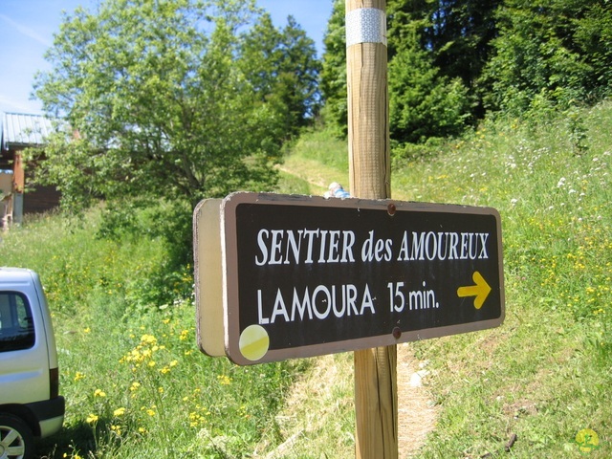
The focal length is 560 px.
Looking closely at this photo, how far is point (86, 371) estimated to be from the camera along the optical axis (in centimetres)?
723

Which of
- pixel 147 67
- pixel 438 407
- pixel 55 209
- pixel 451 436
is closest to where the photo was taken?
pixel 451 436

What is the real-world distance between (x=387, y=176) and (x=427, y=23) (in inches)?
839

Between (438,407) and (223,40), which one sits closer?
(438,407)

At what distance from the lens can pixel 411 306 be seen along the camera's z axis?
6.13 ft

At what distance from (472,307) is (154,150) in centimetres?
1093

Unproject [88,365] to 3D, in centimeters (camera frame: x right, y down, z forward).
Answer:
(-289, 181, 749)

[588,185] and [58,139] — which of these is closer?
[588,185]

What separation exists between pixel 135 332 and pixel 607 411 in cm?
689

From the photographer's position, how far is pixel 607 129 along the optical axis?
9.66 m

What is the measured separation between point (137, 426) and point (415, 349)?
2.89m

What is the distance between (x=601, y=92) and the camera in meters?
13.2

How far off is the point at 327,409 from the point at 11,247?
13783mm

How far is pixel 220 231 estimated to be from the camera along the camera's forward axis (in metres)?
1.47

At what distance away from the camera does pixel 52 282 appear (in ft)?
42.7

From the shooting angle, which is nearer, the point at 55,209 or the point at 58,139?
the point at 58,139

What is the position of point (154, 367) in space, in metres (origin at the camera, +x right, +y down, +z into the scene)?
(-1.71, 1.56, 6.38)

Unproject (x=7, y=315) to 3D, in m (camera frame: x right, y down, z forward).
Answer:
(-2.82, 0.81, 5.32)

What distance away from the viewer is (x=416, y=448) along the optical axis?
4.19 metres

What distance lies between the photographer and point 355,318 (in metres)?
1.70

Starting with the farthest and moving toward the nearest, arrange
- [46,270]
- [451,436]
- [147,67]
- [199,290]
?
[46,270] → [147,67] → [451,436] → [199,290]

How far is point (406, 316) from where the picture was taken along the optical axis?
1.85 metres

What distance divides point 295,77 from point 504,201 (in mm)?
38842
